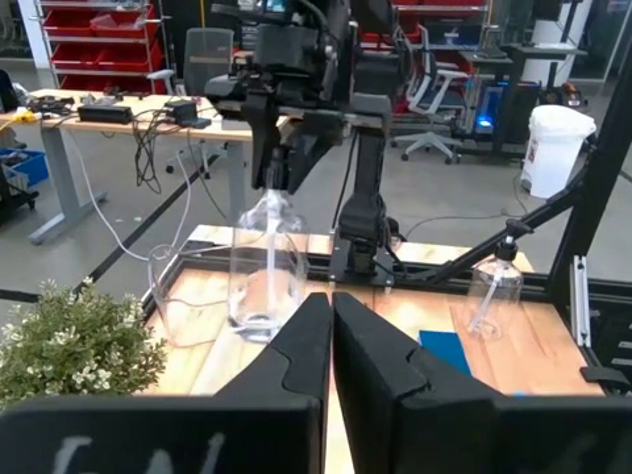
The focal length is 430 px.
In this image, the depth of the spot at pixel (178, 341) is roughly 0.7 meters.
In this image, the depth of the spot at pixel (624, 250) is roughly 2.7 meters.
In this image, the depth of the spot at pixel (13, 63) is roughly 5.2 meters.
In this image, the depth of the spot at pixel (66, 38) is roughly 4.4 meters.
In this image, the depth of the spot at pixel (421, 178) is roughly 3.6 meters.
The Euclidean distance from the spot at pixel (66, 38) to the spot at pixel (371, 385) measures 5.5 meters.
